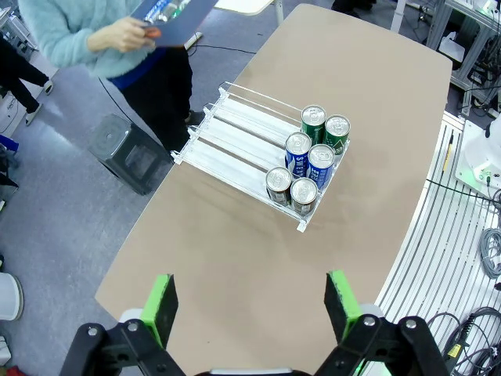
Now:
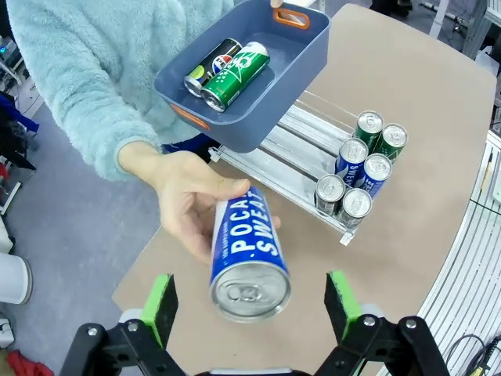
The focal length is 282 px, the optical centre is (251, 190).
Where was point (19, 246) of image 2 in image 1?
[8, 263]
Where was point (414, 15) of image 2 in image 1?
[378, 8]
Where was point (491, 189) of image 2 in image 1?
[453, 170]
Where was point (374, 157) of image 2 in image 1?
[317, 147]
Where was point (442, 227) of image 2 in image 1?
[398, 209]
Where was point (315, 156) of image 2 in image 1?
[269, 151]
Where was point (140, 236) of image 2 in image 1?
[122, 244]
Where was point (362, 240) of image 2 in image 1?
[318, 226]
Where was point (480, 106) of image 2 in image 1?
[434, 90]
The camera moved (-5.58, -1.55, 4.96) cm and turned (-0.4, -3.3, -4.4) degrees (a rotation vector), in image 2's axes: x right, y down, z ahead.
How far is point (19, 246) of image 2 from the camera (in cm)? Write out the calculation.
Same point in image 1: (8, 263)
Lens distortion: too large to triangulate
Depth by eye ≈ 176.0 cm
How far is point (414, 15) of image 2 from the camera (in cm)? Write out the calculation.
Same point in image 1: (378, 8)
Lens distortion: too large to triangulate
Depth by eye ≈ 184.7 cm
